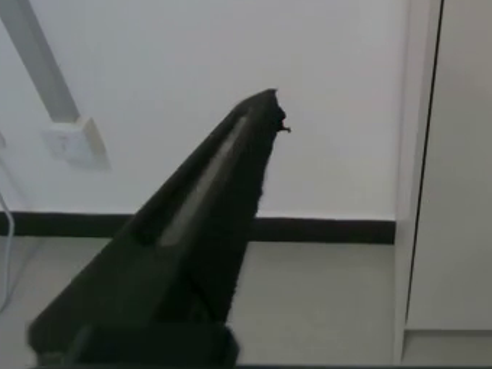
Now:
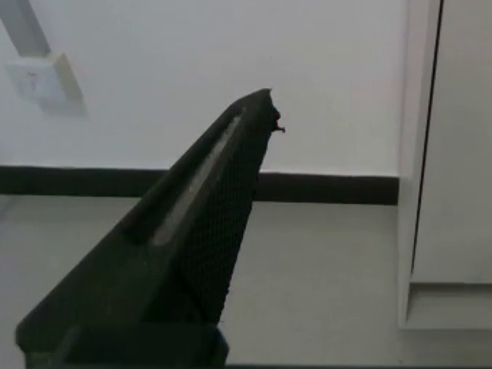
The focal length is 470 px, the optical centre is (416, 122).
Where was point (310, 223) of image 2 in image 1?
[313, 262]
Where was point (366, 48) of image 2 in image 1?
[364, 113]
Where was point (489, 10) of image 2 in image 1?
[468, 127]
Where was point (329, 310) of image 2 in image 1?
[330, 345]
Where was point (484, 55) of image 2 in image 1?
[463, 158]
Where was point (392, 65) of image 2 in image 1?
[388, 127]
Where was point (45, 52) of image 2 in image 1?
[75, 118]
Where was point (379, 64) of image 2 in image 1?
[376, 126]
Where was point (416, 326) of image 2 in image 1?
[408, 359]
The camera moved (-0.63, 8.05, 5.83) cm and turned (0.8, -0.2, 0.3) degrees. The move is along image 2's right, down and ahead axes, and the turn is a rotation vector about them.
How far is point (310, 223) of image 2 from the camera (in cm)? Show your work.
In image 1: (313, 262)
Lens distortion: small
Corrected for the turn = (313, 262) rotated by (-0.8, 0.2, -0.3) degrees = (315, 270)
Parallax in y = 270 - 223 = 47 px
Pixels from centre = 270 - 122 = 148 px
Depth = (focal length * move down - pixels from centre * move ahead) / parallax = (470 * 8.05 - 148 * 5.83) / 47 = (3783.5 - 862.84) / 47 = 2920.66 / 47 = 62.1 cm
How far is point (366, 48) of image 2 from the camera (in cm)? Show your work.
In image 1: (364, 113)
Lens distortion: small
Corrected for the turn = (364, 113) rotated by (-0.8, 0.2, -0.3) degrees = (366, 120)
Parallax in y = 120 - 48 = 72 px
Pixels from centre = 120 - 122 = -2 px
Depth = (focal length * move down - pixels from centre * move ahead) / parallax = (470 * 8.05 - (-2) * 5.83) / 72 = (3783.5 - (-11.66)) / 72 = 3795.16 / 72 = 52.7 cm
